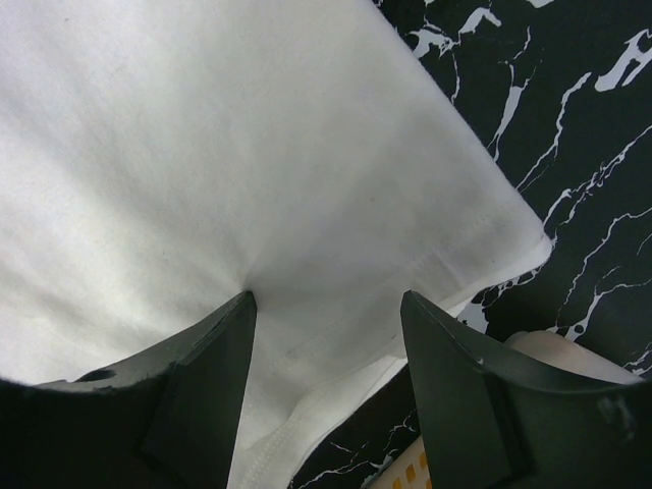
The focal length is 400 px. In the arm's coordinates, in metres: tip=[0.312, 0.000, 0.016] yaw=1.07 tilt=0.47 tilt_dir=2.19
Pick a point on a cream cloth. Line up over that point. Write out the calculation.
Cream cloth: at (202, 152)
Where the gripper would land: (322, 293)
Offset right in the picture ~ -0.037 m
Offset up in the picture ~ 0.056 m
Picture right, in the arm's axes = (cos(yaw), sin(yaw)) = (cos(1.07), sin(1.07)) = (0.480, 0.877)
Picture up, in the arm's axes = (-sin(yaw), cos(yaw)) = (-0.877, 0.480)
Move = offset right * picture right + offset up * picture up = -0.037 * (0.480, 0.877) + 0.056 * (-0.877, 0.480) = (-0.067, -0.006) m
New position = tip + move = (0.312, 0.000) + (-0.067, -0.006) = (0.245, -0.006) m
Distance to move = sqrt((-0.067)**2 + (-0.006)**2) = 0.067 m
Already lined up (within 0.02 m)? 0.067 >= 0.02, so no
